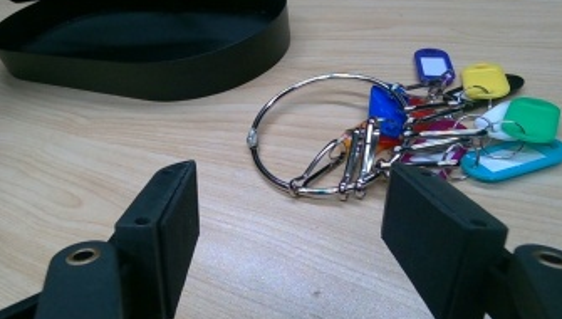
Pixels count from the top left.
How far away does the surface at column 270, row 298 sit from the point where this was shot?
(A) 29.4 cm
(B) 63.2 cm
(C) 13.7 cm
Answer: (C)
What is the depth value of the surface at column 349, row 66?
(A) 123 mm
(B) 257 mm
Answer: (B)
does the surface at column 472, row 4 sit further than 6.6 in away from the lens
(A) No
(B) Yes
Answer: (B)
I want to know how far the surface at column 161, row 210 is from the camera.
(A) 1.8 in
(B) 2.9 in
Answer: (B)
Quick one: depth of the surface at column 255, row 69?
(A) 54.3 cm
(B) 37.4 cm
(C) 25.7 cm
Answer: (C)
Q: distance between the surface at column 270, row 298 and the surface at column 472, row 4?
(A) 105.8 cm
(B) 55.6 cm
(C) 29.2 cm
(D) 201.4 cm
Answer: (C)
